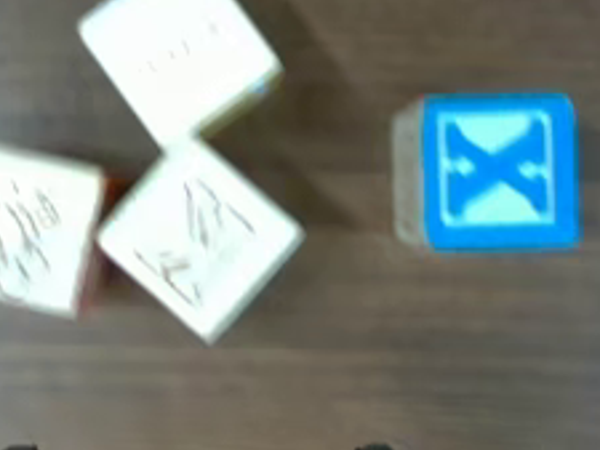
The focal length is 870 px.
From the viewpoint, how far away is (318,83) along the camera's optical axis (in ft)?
0.670

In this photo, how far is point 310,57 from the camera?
20.4 centimetres

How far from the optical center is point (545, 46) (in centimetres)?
20.8

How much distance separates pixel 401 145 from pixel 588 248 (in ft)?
0.166

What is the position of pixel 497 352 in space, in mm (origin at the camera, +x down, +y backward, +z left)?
(29, -208, -45)

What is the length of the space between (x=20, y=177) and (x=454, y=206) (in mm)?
87

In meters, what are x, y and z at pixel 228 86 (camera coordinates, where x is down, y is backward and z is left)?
(-0.028, -0.174, 0.015)

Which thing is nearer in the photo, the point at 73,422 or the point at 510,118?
the point at 510,118

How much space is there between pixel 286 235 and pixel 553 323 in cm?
7.3

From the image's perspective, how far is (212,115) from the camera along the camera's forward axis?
0.574ft

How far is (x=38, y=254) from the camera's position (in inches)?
6.68

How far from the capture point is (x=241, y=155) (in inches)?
7.99

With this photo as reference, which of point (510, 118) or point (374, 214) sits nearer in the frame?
point (510, 118)

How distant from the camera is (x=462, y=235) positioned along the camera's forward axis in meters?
0.176

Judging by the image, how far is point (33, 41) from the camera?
7.86 inches

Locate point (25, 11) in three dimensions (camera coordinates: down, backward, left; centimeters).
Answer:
(-5.1, -20.0, 6.6)

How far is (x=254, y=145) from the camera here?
0.203m

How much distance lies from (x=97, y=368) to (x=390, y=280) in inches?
2.82

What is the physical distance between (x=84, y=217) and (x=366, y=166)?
6.9 centimetres

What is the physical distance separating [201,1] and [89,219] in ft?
0.163
